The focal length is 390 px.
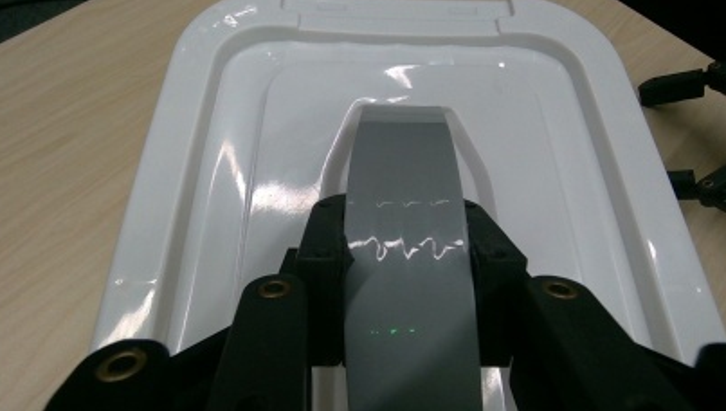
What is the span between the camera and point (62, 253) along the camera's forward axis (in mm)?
248

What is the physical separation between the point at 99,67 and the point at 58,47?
0.04 meters

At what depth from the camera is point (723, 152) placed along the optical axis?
32.8cm

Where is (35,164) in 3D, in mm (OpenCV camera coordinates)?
(-231, -29, 271)

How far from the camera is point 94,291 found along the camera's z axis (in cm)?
24.0

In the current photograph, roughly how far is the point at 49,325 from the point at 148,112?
15.9 centimetres

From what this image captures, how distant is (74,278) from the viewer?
24.2 cm

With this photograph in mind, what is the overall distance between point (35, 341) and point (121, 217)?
0.281 ft

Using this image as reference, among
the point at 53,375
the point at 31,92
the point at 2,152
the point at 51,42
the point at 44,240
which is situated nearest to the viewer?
the point at 53,375

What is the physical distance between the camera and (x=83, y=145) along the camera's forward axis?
0.919 feet

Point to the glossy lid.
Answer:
[206, 173]

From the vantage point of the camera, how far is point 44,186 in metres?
0.27

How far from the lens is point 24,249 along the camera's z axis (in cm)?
24.6

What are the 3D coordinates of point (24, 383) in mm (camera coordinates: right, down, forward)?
(-191, 100, 217)

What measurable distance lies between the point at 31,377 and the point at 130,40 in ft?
0.85

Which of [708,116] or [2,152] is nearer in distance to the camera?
[2,152]

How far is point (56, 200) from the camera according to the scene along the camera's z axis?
0.857 ft

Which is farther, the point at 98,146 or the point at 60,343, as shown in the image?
the point at 98,146

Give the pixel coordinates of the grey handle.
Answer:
[404,255]
